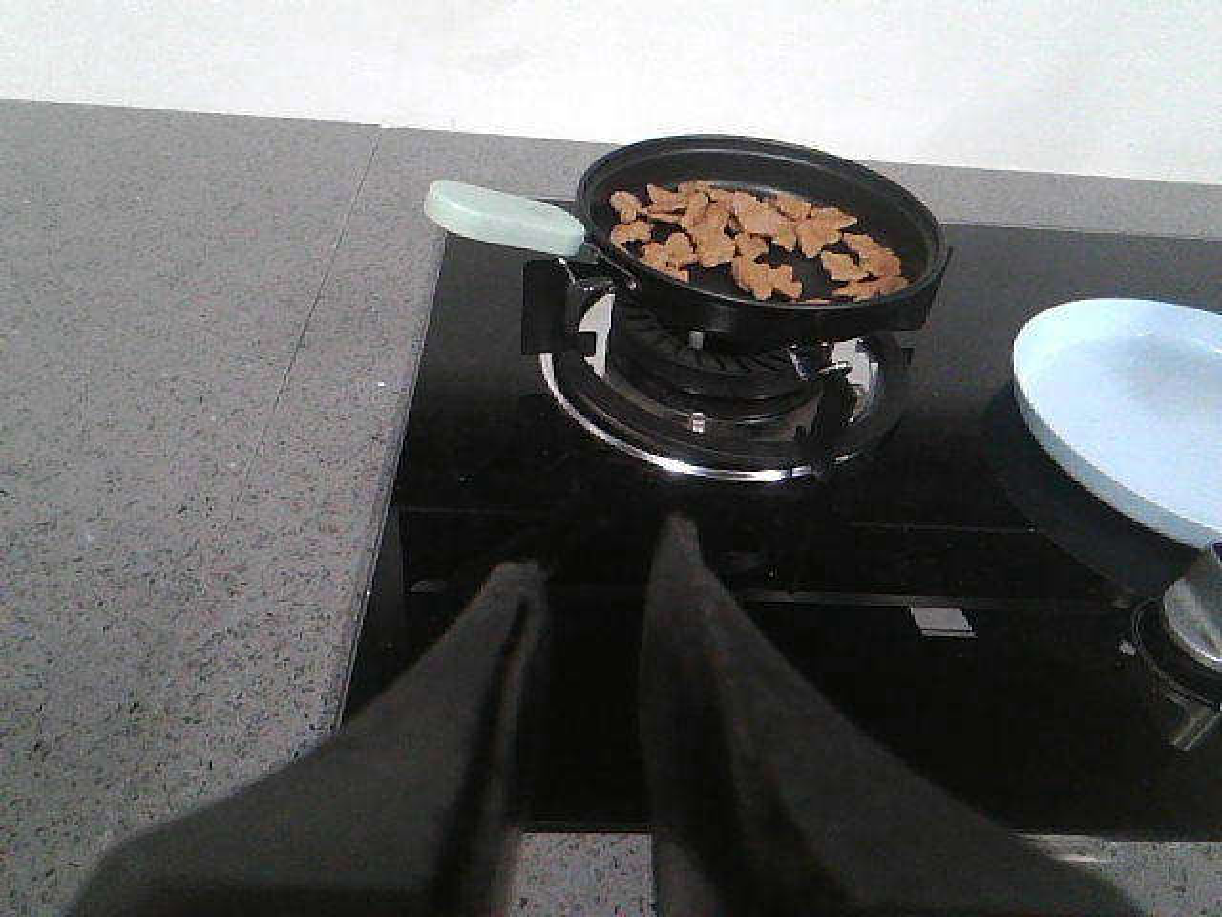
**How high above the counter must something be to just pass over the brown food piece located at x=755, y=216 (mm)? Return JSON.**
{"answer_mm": 83}

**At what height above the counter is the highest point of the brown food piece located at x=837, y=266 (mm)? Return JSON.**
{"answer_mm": 74}

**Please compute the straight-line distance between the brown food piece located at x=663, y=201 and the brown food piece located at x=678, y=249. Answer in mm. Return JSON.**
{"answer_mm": 48}

